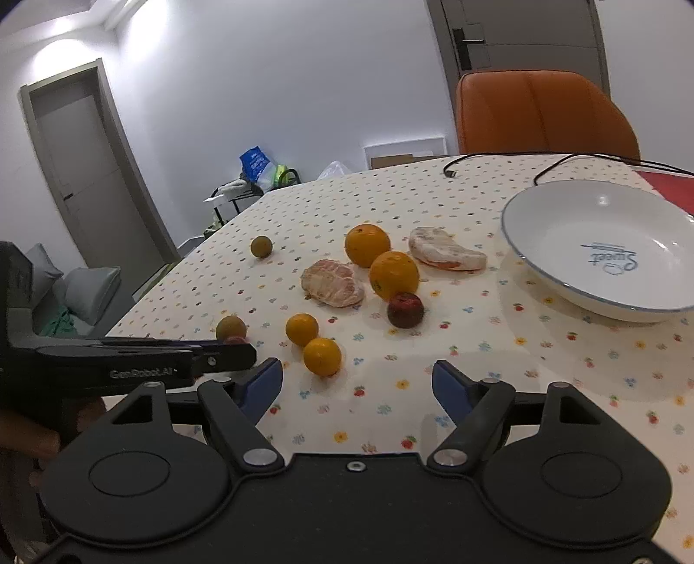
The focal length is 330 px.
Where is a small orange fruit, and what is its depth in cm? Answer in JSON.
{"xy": [367, 241], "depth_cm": 28.5}
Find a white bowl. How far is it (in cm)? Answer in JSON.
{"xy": [613, 247], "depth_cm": 22.0}
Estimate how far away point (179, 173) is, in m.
2.221
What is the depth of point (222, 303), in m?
0.320
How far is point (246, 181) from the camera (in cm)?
191.3
